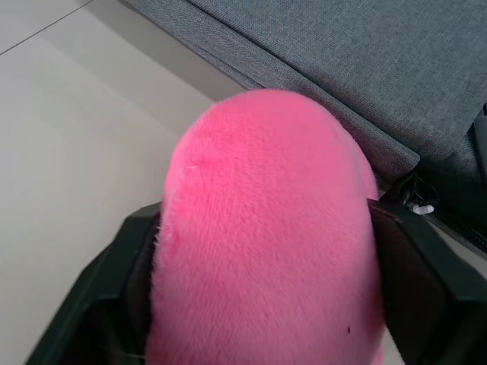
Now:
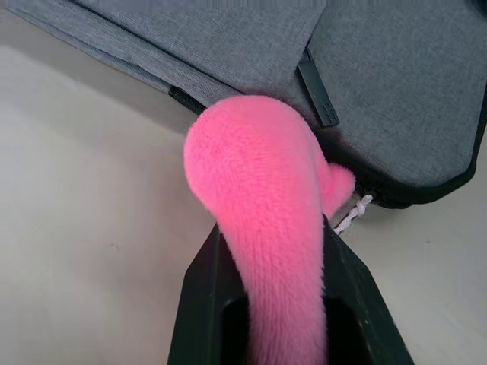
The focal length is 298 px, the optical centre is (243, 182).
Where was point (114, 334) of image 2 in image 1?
out of view
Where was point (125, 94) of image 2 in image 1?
hidden
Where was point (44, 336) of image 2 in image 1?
out of view
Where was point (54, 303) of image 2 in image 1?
out of view
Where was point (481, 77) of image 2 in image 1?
out of view
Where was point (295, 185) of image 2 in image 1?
moved
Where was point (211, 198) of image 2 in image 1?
moved
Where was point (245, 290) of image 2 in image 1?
on the gripper
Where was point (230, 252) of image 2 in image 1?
on the gripper
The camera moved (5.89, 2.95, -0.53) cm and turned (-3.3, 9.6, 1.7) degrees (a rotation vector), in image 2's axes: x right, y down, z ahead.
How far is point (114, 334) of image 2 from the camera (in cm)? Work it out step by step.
Match in image 1: out of view, so can't triangulate
Depth by eye ≈ 11.2 cm
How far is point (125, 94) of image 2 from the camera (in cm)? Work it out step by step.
Match in image 1: hidden, so can't triangulate
Depth by eye ≈ 15.1 cm
